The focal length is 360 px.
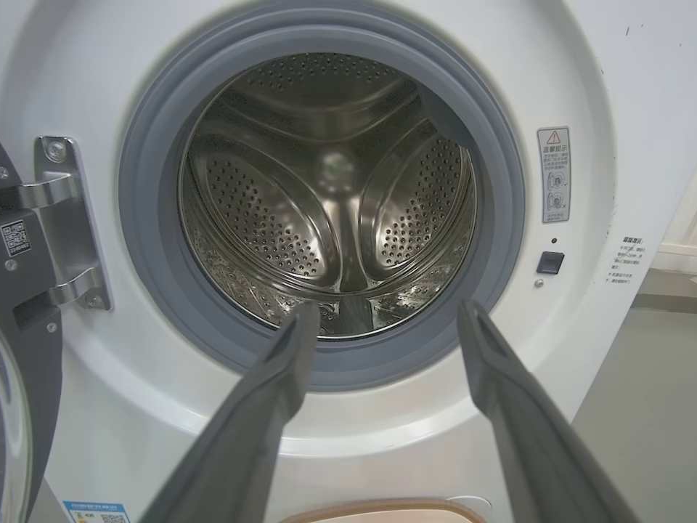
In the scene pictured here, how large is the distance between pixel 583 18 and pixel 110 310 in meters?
0.43

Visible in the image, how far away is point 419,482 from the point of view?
16.61 inches

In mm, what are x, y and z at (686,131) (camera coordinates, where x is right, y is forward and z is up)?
(272, 247, 105)

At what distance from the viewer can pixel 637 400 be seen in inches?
31.16

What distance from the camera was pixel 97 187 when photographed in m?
0.28

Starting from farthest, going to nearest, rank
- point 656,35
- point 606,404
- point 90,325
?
1. point 606,404
2. point 90,325
3. point 656,35

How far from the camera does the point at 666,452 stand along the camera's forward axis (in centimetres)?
65.4

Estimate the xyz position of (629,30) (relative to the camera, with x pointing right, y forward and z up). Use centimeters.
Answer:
(19.6, 21.6, 16.3)

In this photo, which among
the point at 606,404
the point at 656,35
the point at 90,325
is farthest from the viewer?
the point at 606,404

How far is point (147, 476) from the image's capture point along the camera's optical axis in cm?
40.2

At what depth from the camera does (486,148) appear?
266 mm

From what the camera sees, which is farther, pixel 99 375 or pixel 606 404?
pixel 606 404

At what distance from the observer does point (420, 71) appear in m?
0.24

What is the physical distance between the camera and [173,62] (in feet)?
0.79

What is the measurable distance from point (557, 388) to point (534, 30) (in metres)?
0.34

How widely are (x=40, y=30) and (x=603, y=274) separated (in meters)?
0.46

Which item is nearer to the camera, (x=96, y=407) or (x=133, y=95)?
(x=133, y=95)

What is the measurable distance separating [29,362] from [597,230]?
1.478ft

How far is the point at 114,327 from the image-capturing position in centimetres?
33.4

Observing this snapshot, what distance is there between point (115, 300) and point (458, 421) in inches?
14.00

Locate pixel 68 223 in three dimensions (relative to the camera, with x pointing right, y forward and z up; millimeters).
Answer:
(-207, 278, 29)

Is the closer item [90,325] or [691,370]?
[90,325]

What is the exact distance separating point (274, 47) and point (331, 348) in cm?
29.7
